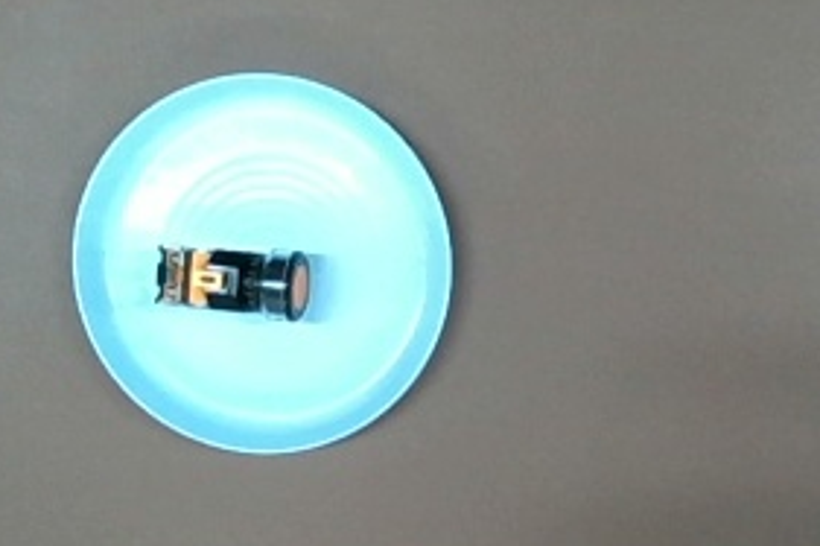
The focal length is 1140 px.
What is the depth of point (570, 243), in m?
0.578
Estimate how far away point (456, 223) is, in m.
0.575
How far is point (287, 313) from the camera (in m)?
0.543
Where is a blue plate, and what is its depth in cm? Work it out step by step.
Position in the image: (243, 159)
Edges: (262, 74), (262, 451)
Size in the image = 451 - 74 = 377 px
Actual size: about 18.6 cm
Depth = focal length * actual size / size in the image = 1140 * 18.6 / 377 = 56.2 cm
